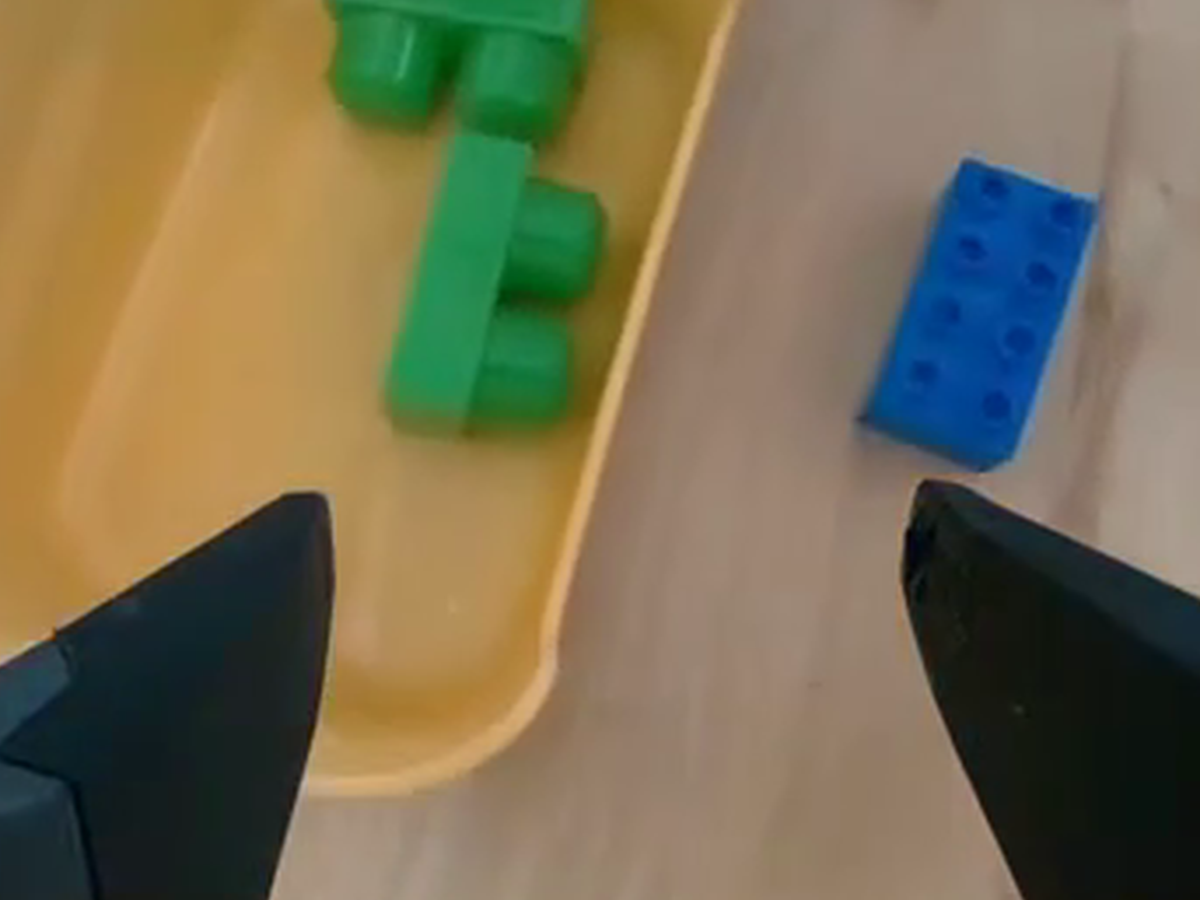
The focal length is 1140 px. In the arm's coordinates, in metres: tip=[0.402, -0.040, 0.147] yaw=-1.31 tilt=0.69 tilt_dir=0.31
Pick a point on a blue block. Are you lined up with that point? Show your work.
Blue block: pixel (977, 316)
Where the gripper would land if it went straight down: (588, 674)
Error right in the picture ≈ 0.089 m
Error up in the picture ≈ 0.076 m
Picture right, in the arm's axes = (cos(yaw), sin(yaw)) = (cos(-1.31), sin(-1.31)) = (0.258, -0.966)
Picture up, in the arm's axes = (-sin(yaw), cos(yaw)) = (0.966, 0.258)
Move = error right * picture right + error up * picture up = 0.089 * (0.258, -0.966) + 0.076 * (0.966, 0.258) = (0.096, -0.066) m
Goal = tip + move = (0.402, -0.040) + (0.096, -0.066) = (0.498, -0.106) m
Length of the move = sqrt(0.096^2 + (-0.066)^2) = 0.116 m
Lined up (within 0.02 m)? 0.116 >= 0.02, so no
